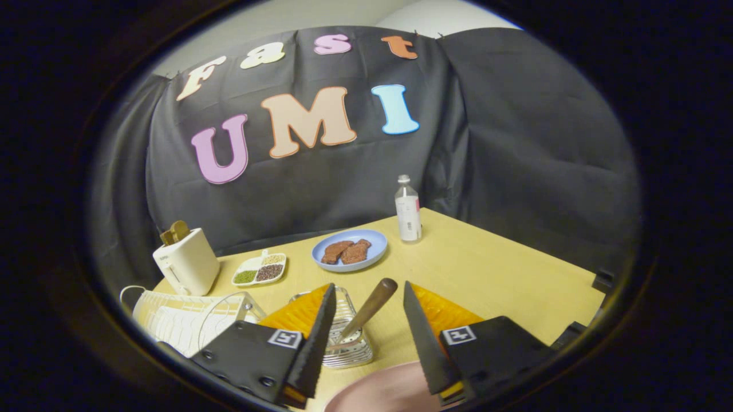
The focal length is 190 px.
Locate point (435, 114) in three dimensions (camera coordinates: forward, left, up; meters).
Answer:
(0.726, -0.304, 0.532)

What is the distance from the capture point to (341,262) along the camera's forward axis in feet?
1.38

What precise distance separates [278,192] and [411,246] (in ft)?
1.90

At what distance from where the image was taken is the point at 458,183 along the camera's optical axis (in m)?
0.79

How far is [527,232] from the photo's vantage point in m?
0.63

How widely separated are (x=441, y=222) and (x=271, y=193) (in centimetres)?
66.1

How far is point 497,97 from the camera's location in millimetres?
564

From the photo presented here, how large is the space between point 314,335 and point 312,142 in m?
0.76

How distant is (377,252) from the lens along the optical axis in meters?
0.43

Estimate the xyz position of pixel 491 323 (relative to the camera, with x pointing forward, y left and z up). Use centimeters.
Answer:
(6.4, -6.1, -6.4)

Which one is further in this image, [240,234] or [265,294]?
[240,234]

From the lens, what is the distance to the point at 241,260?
0.51m

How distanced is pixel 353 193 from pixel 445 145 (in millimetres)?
503

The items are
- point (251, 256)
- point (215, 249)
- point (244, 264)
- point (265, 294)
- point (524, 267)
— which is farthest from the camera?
point (215, 249)

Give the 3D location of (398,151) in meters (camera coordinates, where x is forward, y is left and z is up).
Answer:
(0.751, -0.120, 0.304)

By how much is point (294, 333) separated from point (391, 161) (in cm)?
76.9

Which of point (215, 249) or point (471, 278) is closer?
point (471, 278)

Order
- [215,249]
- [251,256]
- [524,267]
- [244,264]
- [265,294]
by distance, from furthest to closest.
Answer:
[215,249]
[251,256]
[244,264]
[265,294]
[524,267]

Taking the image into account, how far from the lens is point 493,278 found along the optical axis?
266 mm

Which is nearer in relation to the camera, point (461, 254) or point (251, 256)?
point (461, 254)

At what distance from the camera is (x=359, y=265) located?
0.38m

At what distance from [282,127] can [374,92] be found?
0.45 metres

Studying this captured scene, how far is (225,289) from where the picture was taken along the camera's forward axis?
0.34 m
